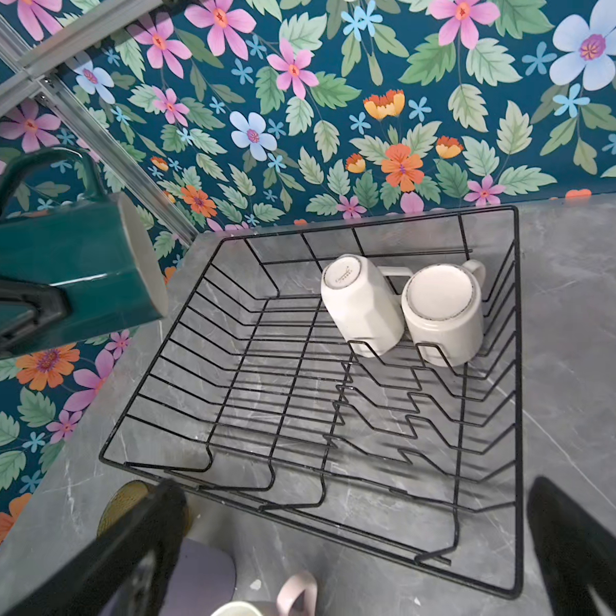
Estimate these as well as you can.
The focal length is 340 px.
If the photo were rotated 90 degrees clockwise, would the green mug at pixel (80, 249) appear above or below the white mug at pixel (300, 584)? above
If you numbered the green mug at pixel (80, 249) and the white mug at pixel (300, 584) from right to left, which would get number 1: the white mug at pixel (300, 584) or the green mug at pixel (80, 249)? the white mug
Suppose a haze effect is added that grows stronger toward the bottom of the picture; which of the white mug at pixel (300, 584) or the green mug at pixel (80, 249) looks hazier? the white mug
